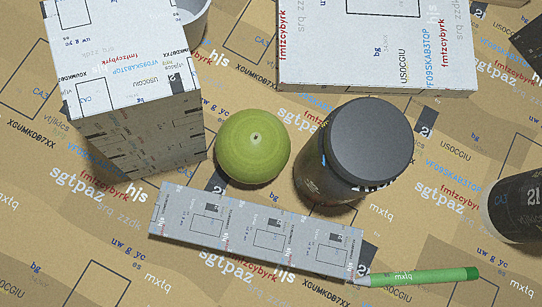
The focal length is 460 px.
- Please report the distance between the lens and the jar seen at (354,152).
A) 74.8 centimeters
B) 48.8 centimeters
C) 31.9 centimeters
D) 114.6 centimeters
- C)
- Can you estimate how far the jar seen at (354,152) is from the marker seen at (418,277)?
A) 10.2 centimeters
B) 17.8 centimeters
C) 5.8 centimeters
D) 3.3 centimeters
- B)
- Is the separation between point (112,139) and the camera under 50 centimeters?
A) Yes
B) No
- A)
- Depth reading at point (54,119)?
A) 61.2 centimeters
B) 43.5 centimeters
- B)
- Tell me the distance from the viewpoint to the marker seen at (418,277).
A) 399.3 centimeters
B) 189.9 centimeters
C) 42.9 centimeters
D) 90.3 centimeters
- C)
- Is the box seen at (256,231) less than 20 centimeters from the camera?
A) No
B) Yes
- A)
